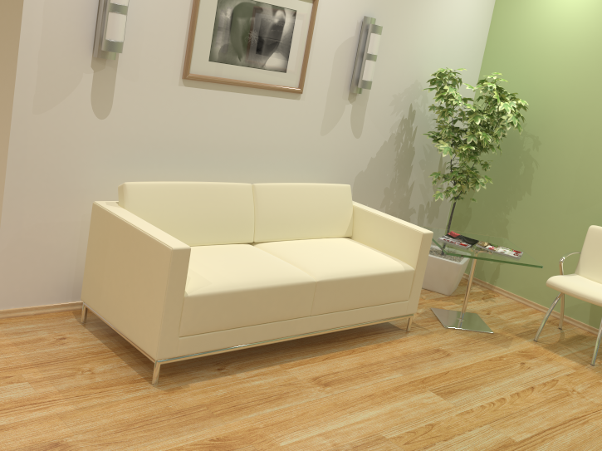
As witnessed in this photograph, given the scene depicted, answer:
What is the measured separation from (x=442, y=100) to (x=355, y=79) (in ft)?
2.46

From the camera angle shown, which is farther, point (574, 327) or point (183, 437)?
point (574, 327)

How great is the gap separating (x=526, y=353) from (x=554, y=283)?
0.56 metres

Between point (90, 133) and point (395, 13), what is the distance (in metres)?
2.62

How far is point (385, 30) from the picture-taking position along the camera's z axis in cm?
566

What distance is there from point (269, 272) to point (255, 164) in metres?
1.17

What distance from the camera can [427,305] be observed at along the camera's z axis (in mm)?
5864

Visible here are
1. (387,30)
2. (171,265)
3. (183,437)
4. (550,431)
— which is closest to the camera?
(183,437)

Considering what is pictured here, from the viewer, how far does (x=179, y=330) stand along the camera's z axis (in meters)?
3.87

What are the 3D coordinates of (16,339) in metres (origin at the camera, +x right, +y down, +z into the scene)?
(-1.54, 0.61, 4.12)

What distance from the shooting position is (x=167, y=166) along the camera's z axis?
4.76 metres

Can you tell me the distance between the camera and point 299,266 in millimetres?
4575

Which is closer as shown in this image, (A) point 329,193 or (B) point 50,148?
(B) point 50,148

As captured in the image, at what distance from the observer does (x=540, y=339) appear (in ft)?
18.1

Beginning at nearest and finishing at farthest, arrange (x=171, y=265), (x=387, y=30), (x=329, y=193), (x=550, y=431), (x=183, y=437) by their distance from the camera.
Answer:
(x=183, y=437)
(x=171, y=265)
(x=550, y=431)
(x=329, y=193)
(x=387, y=30)

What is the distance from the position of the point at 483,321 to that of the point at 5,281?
134 inches

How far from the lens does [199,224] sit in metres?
4.54

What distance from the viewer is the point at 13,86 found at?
402 cm

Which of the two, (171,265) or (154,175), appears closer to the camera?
(171,265)

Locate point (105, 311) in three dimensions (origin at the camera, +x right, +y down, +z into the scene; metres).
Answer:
(-1.08, 0.48, 4.20)

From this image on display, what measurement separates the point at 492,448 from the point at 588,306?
101 inches

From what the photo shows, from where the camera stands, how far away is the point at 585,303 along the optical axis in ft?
19.4

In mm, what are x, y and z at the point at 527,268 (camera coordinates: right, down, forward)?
(1965, 376, 6303)
